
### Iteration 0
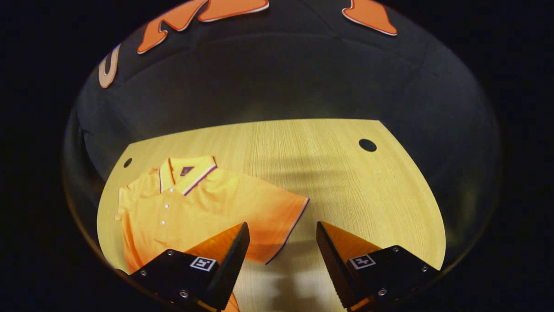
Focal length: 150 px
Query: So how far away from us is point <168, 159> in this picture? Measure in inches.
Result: ~12.8 inches
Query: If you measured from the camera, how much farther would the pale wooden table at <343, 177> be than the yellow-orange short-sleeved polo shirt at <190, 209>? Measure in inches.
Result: ~1.9 inches

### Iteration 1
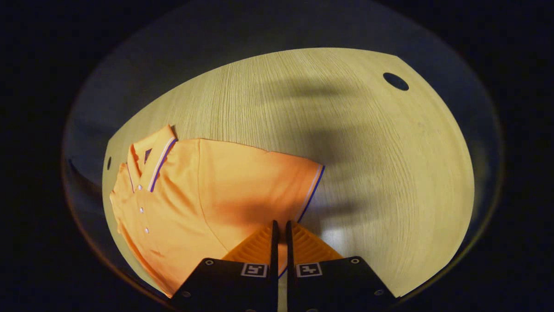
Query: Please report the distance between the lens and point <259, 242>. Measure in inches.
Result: ~4.0 inches
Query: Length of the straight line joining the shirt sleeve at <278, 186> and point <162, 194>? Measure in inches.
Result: ~6.7 inches
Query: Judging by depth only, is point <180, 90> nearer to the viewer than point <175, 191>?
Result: No

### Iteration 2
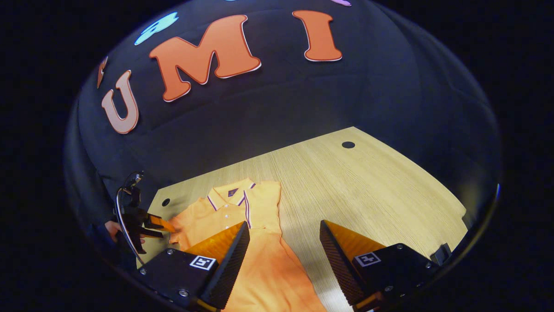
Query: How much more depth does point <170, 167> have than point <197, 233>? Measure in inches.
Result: ~9.1 inches
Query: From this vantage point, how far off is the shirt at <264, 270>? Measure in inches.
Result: ~8.2 inches

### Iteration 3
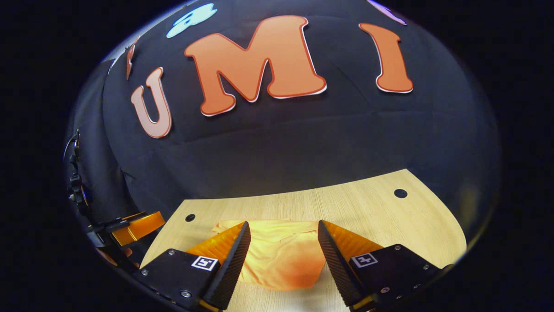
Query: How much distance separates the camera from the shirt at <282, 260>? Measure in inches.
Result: ~10.4 inches
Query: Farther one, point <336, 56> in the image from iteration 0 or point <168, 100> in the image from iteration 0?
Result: Point <168, 100> in the image from iteration 0
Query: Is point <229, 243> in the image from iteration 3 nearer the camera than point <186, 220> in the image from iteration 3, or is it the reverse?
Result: Point <229, 243> in the image from iteration 3
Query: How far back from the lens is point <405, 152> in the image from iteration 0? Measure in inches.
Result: ~12.1 inches
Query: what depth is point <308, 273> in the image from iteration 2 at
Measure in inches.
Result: ~7.5 inches
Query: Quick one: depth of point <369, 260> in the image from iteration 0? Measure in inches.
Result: ~2.1 inches
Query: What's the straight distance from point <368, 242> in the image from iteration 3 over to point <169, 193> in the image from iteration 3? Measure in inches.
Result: ~31.3 inches
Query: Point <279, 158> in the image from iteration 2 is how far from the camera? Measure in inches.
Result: ~22.0 inches
